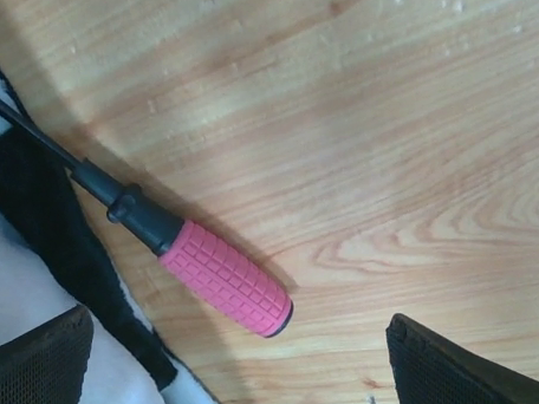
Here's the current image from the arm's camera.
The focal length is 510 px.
[request] How far ahead of the fingertips is the screwdriver at <222, 277>, measured along the gripper's pointing direction? A rough figure will do.
[reply] About 3 centimetres
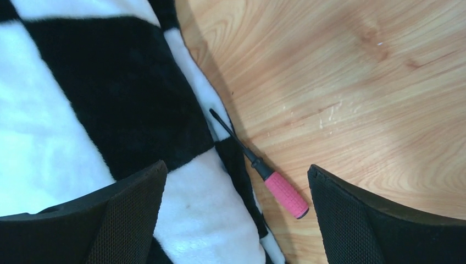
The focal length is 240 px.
[request] How far ahead of the fingertips is the pink-handled screwdriver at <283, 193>, measured along the gripper's pointing direction? A rough figure will do.
[reply] About 4 centimetres
